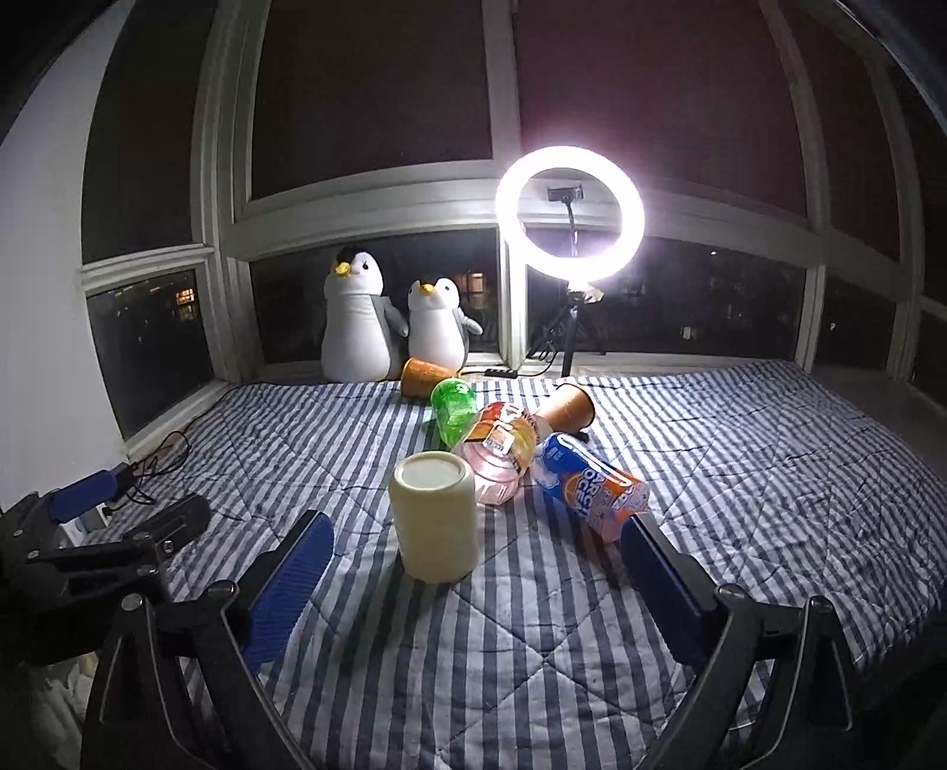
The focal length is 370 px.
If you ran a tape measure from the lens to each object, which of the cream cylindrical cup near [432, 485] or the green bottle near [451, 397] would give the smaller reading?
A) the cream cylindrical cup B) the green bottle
A)

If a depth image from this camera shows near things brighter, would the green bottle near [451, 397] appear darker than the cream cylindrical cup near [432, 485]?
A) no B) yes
B)

